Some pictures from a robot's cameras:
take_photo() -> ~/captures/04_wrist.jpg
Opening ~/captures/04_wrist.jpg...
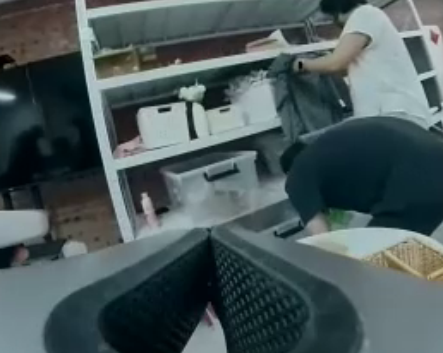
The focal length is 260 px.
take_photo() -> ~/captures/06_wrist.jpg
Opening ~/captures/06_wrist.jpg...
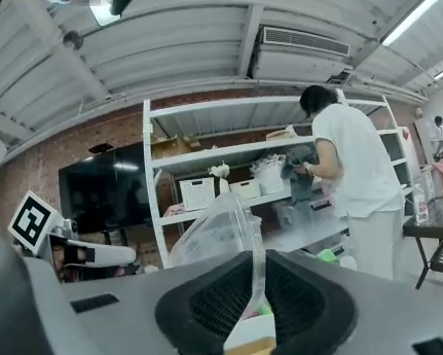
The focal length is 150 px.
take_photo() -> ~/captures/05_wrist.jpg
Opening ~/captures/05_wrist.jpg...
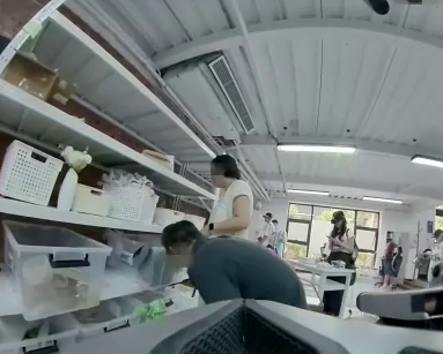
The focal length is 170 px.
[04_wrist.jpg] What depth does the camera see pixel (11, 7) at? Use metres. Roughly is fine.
about 1.5 metres
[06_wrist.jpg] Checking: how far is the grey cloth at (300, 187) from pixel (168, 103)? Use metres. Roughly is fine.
about 1.9 metres
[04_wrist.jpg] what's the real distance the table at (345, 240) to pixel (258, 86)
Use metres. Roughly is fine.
about 1.1 metres
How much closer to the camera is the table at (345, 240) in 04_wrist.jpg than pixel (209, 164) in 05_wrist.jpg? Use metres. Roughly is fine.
1.6 metres
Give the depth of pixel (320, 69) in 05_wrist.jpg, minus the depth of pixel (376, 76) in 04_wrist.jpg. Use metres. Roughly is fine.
0.6 metres
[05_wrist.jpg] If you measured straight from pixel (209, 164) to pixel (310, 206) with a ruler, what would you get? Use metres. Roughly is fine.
about 3.6 metres
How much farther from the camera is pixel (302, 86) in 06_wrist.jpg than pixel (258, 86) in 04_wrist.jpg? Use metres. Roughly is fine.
0.5 metres
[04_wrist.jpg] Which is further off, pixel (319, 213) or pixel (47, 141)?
pixel (47, 141)
